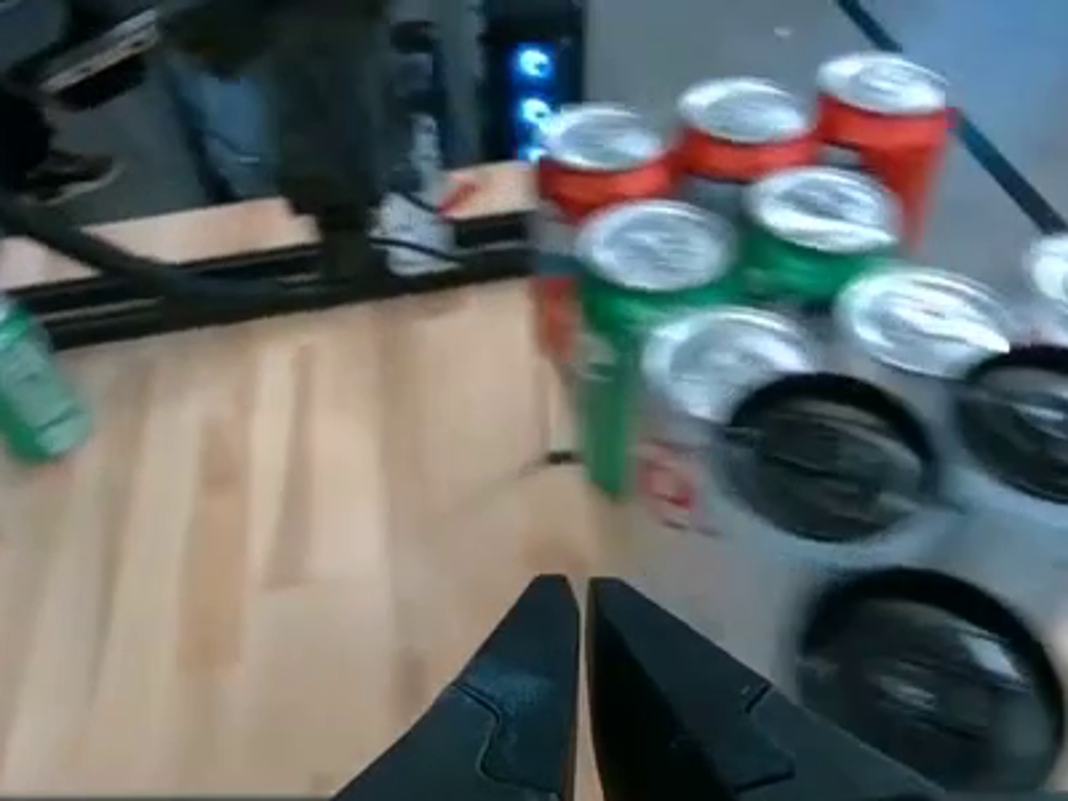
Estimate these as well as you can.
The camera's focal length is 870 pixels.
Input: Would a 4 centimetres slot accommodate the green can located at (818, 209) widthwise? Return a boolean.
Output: false
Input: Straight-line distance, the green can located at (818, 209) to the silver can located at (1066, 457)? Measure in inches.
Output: 6.2 inches
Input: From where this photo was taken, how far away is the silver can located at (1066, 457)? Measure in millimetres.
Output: 201 millimetres
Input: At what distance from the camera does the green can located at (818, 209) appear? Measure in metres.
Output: 0.324 metres
